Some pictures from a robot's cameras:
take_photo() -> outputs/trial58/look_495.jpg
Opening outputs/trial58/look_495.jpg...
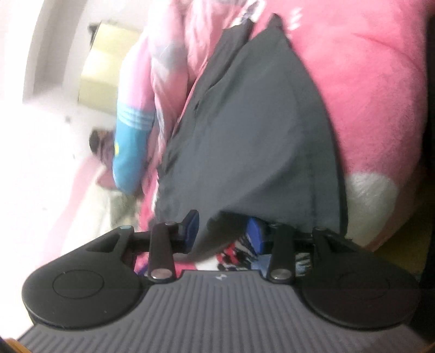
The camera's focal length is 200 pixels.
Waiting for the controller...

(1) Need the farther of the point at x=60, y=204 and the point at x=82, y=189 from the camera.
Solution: point at x=82, y=189
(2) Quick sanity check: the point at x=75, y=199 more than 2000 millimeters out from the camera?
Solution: nope
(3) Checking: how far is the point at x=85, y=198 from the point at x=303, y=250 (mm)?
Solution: 1399
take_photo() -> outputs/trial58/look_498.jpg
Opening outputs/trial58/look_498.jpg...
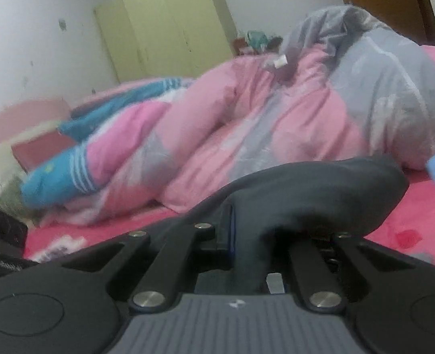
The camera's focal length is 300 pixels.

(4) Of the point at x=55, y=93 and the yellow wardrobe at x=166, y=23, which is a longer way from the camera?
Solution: yellow wardrobe at x=166, y=23
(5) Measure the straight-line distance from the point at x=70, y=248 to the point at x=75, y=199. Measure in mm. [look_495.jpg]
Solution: 357
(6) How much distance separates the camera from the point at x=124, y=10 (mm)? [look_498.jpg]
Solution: 2103
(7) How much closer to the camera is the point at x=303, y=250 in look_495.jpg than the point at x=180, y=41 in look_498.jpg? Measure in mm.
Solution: 2049
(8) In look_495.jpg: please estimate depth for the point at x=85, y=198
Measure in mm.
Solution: 1113
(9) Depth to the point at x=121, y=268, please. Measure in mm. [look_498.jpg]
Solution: 71
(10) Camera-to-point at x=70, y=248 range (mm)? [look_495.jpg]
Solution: 845
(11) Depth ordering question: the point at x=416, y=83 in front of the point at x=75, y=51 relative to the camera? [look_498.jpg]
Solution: yep
